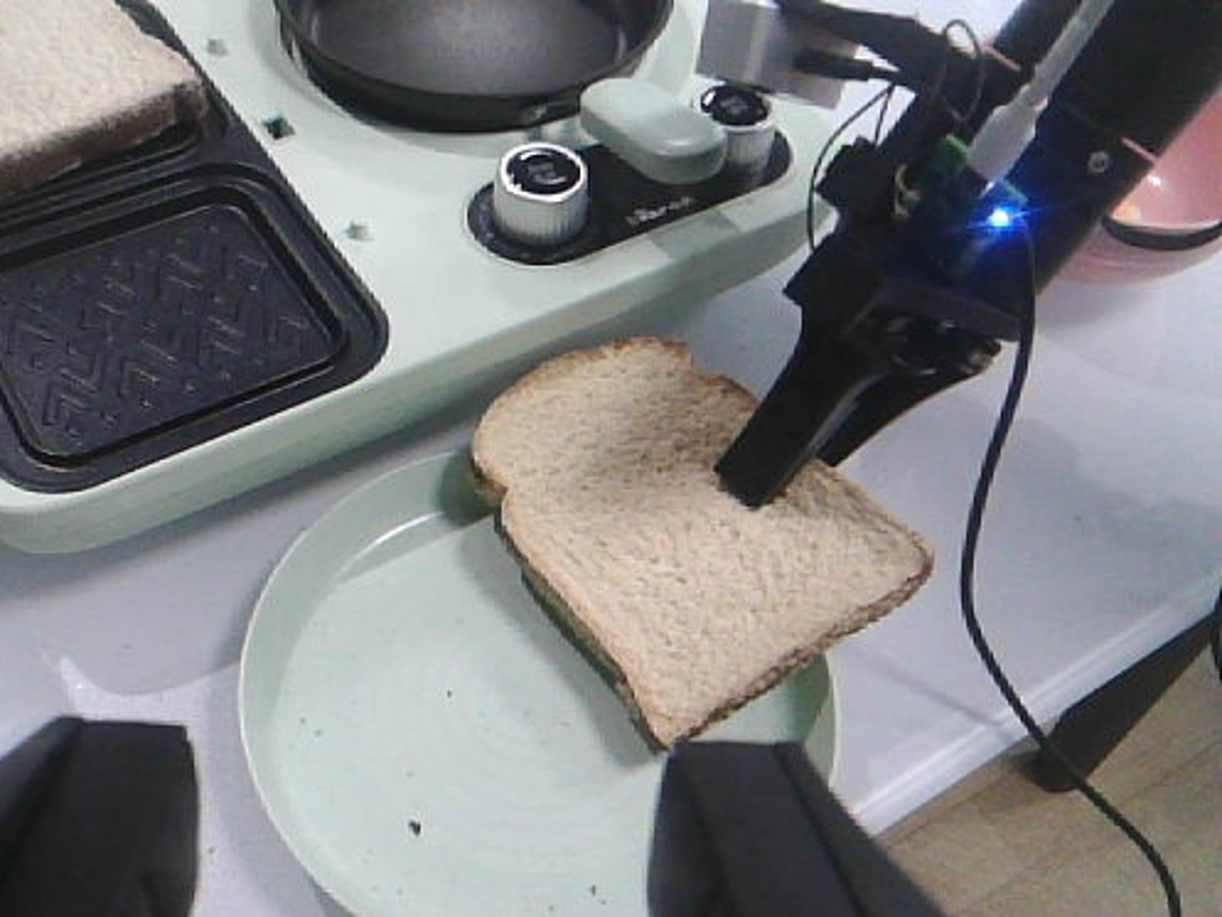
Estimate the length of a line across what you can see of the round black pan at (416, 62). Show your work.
Real span ≈ 12.8 cm
Edge pixels: (306, 65), (633, 65)
Span in pixels = 633 - 306 = 327 px
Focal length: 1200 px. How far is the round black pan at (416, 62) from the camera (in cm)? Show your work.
Depth = focal length × real span / span in pixels = 1200 × 12.8 / 327 = 47.0 cm
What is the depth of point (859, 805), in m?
0.375
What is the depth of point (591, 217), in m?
0.435
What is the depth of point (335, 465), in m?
0.445
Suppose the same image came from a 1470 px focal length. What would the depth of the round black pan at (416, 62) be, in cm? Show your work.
Depth = focal length × real span / span in pixels = 1470 × 12.8 / 327 = 57.5 cm
